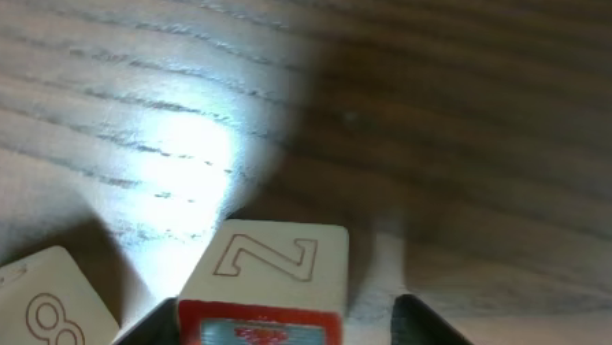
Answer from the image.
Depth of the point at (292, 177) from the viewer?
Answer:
100 mm.
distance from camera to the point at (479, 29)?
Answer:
85 mm.
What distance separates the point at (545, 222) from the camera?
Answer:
98 mm.
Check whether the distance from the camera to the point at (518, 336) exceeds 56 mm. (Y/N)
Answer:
Y.
